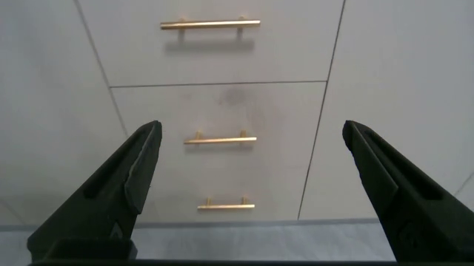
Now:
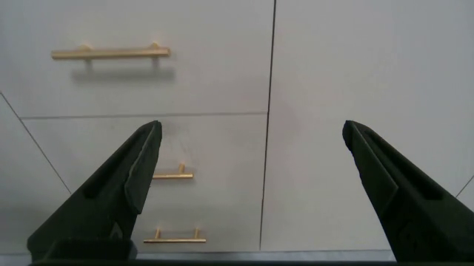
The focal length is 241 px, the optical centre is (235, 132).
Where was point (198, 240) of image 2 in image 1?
[245, 208]
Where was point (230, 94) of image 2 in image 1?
[297, 61]
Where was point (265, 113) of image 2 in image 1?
[324, 81]
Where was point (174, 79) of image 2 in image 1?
[252, 49]
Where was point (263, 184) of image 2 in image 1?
[310, 149]
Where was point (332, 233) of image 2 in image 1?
[364, 200]
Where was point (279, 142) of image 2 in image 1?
[330, 107]
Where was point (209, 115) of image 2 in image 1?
[275, 82]
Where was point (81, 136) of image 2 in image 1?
[160, 104]
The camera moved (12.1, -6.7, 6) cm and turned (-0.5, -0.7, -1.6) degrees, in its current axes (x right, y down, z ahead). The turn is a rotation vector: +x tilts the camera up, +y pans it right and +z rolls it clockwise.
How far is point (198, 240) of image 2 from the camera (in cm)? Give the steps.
Same point in image 1: (245, 208)
Lens distortion: small
Without the rotation = (245, 208) rotated by (0.5, 0.7, 1.6) degrees = (246, 206)
Disparity in x = 246 - 198 = 48 px
Pixels from centre = 246 - 235 = 11 px
Depth = (focal length * move right - pixels from centre * move ahead) / disparity = (241 * 12.1 - 11 * 6) / 48 = (2916.1 - 66) / 48 = 2850.1 / 48 = 59.4 cm
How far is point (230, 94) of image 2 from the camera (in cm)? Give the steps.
Same point in image 1: (297, 61)
Lens distortion: small
Without the rotation = (297, 61) rotated by (0.5, 0.7, 1.6) degrees = (302, 60)
Disparity in x = 302 - 230 = 72 px
Pixels from centre = 302 - 235 = 67 px
Depth = (focal length * move right - pixels from centre * move ahead) / disparity = (241 * 12.1 - 67 * 6) / 72 = (2916.1 - 402) / 72 = 2514.1 / 72 = 34.9 cm
